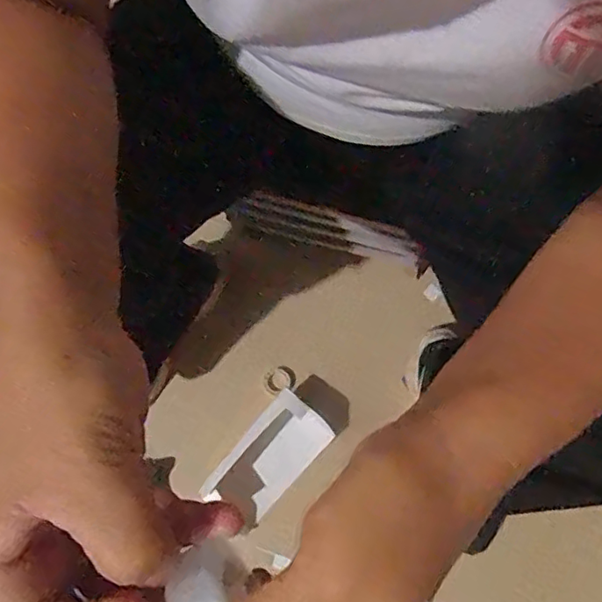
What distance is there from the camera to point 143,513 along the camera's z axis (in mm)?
172

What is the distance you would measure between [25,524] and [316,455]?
1.888ft

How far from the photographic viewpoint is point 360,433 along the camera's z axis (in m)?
0.733

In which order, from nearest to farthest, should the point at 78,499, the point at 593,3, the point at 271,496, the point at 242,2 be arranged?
the point at 78,499, the point at 593,3, the point at 242,2, the point at 271,496

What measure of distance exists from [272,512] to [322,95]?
1.750 feet

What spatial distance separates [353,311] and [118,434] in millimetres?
614

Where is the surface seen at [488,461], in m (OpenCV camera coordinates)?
(0.063, 0.053, 0.185)

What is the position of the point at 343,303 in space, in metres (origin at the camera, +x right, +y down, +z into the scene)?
(0.060, 0.003, 0.778)

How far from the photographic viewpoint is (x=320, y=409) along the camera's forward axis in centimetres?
74.2

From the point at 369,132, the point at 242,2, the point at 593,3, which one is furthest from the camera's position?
the point at 369,132

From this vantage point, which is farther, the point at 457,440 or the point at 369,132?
the point at 369,132

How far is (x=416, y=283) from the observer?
2.556 feet

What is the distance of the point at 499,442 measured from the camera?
188 millimetres

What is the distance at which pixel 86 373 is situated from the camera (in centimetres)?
18.3

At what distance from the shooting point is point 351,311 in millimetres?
777

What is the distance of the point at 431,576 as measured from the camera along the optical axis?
0.556 feet

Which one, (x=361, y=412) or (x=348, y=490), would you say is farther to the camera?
(x=361, y=412)

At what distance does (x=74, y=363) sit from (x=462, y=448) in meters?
0.132

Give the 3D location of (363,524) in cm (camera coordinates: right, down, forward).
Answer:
(1.9, 6.8, 16.9)

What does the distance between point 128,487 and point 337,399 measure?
1.930ft

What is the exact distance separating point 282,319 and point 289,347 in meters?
0.039

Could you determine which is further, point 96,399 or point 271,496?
point 271,496

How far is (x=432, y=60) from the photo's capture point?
11.12 inches
